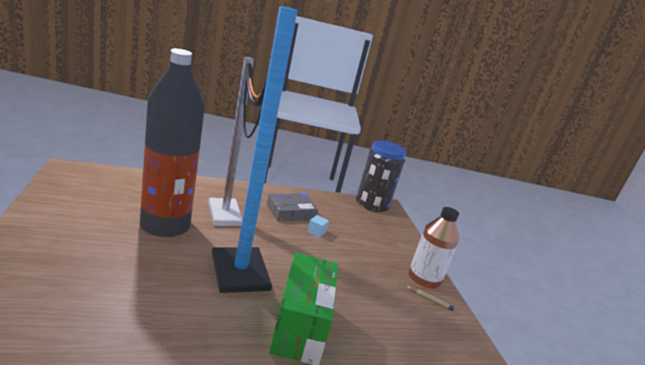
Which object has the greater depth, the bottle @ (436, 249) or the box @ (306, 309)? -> The bottle
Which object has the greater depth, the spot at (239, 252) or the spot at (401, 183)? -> The spot at (401, 183)
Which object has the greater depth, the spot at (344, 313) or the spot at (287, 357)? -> The spot at (344, 313)
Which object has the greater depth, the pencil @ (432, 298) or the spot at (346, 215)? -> The spot at (346, 215)
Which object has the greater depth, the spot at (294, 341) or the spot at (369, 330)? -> The spot at (369, 330)
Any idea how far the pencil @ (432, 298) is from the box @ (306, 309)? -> 30.3 cm
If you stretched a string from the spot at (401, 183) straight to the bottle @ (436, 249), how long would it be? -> 211.0 cm
